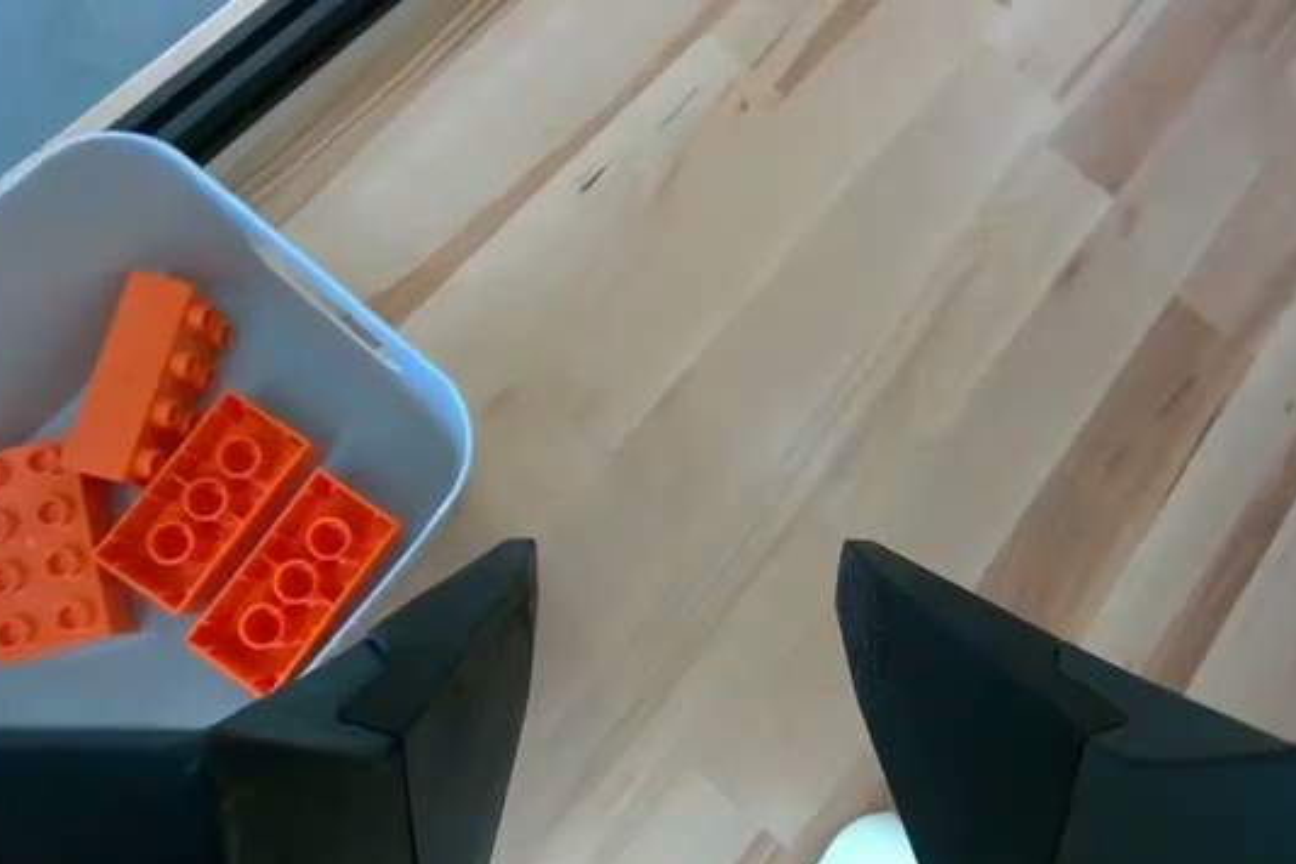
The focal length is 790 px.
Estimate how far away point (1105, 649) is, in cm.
29.8
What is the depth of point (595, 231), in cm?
30.7
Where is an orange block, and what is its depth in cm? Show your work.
Position in the image: (168, 338)
Edge pixels: (113, 480), (187, 285)
Size in the image = sqrt((187 - 113)^2 + (480 - 285)^2) = 209 px
True size ≈ 6.5 cm
Distance = focal length * true size / size in the image = 790 * 6.5 / 209 = 24.6 cm
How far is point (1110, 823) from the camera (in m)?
0.059
